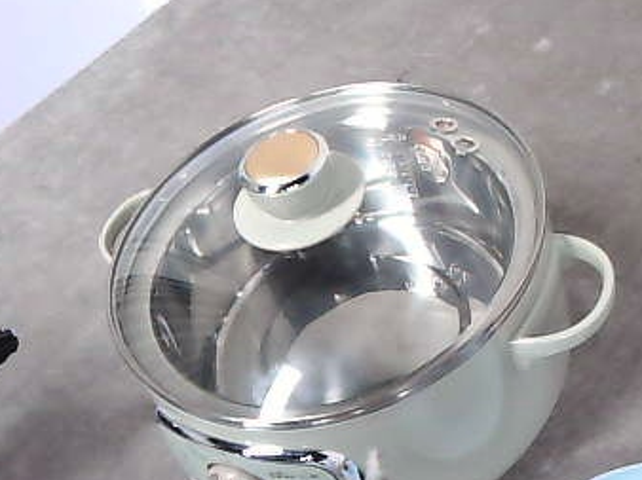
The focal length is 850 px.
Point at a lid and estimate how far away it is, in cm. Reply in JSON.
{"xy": [257, 277], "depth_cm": 52.2}
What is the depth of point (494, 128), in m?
0.464
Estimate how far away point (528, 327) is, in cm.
41.0
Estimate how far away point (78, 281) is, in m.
0.692
